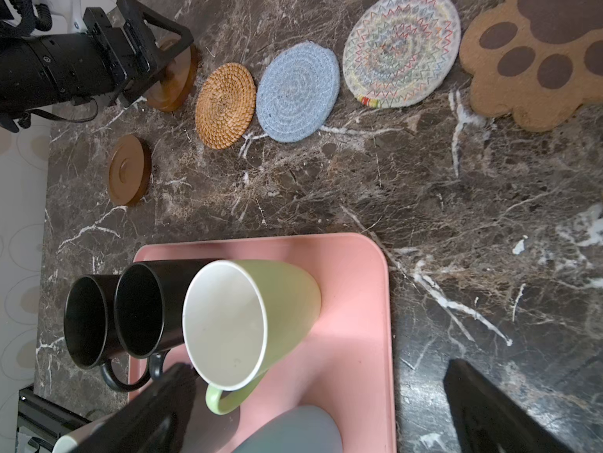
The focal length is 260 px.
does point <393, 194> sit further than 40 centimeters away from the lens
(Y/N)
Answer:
N
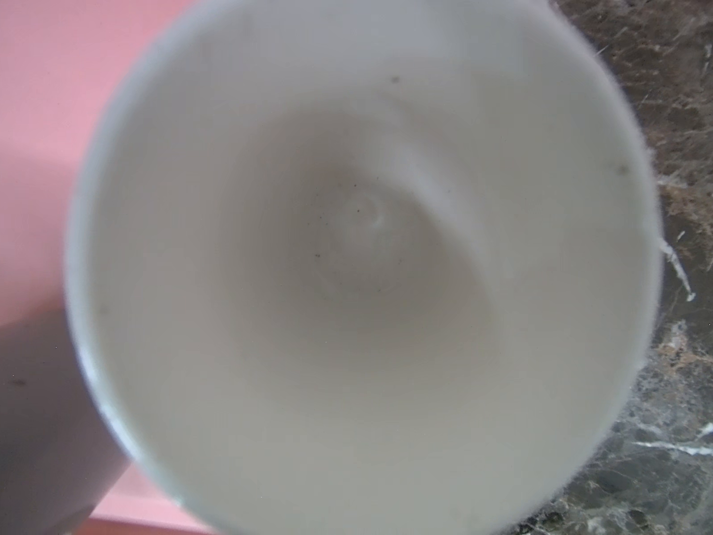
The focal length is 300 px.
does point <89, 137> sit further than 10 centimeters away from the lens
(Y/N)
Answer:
Y
